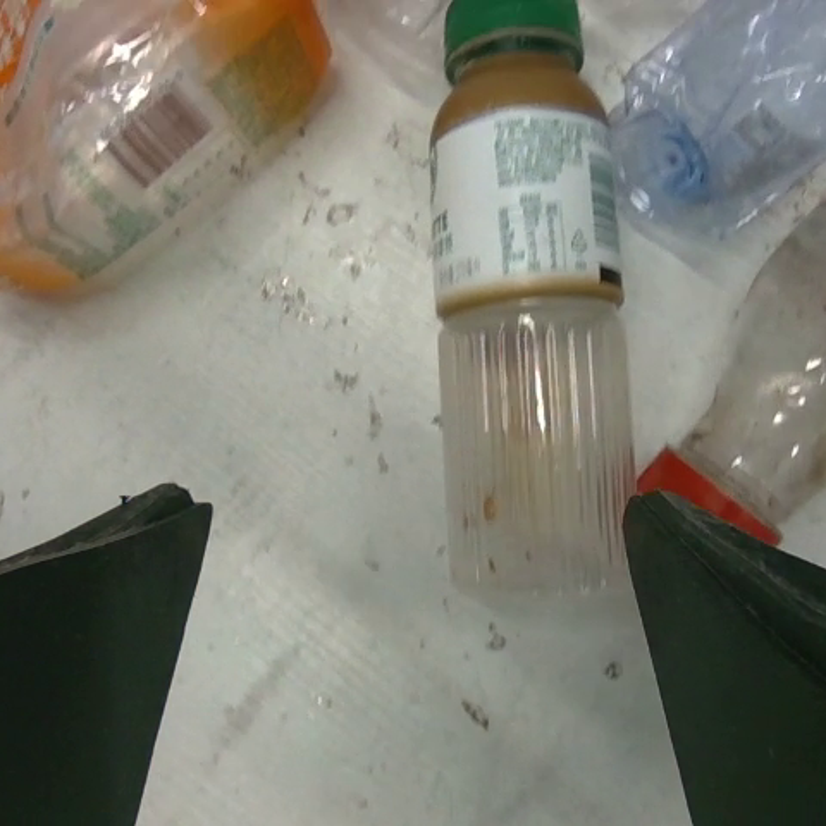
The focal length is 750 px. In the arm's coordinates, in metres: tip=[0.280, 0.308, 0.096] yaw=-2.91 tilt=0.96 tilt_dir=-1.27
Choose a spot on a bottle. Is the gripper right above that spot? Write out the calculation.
Bottle: at (527, 245)
Where the gripper would land: (440, 495)
Gap right in the picture ~ 0.024 m
Gap up in the picture ~ 0.064 m
Picture right, in the arm's axes = (cos(yaw), sin(yaw)) = (cos(-2.91), sin(-2.91)) = (-0.973, -0.230)
Picture up, in the arm's axes = (-sin(yaw), cos(yaw)) = (0.230, -0.973)
Move = gap right * picture right + gap up * picture up = 0.024 * (-0.973, -0.230) + 0.064 * (0.230, -0.973) = (-0.009, -0.068) m
Target = tip + move = (0.280, 0.308) + (-0.009, -0.068) = (0.271, 0.240) m
Length of the move = sqrt((-0.009)**2 + (-0.068)**2) = 0.069 m
Lined up (within 0.02 m)? 0.069 >= 0.02, so no
